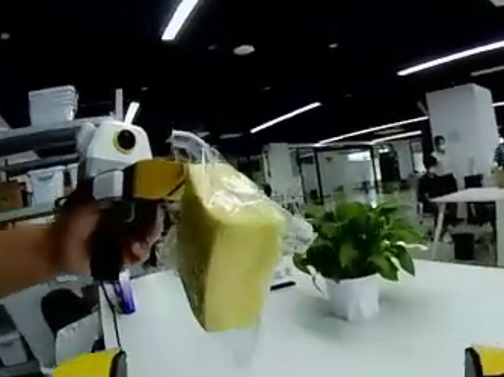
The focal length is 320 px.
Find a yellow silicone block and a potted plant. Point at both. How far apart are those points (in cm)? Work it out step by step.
Yellow silicone block: at (231, 228), depth ≈ 14.9 cm
Potted plant: at (359, 249), depth ≈ 77.6 cm
Gap across the image ≈ 20.3 cm
Depth gap = 77.6 - 14.9 = 62.7 cm
Total distance = sqrt(gap across the image^2 + depth gap^2) = sqrt(20.3^2 + 62.7^2) = 65.9 cm
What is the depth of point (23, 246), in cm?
24.6
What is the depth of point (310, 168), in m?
5.782
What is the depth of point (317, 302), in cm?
100.4
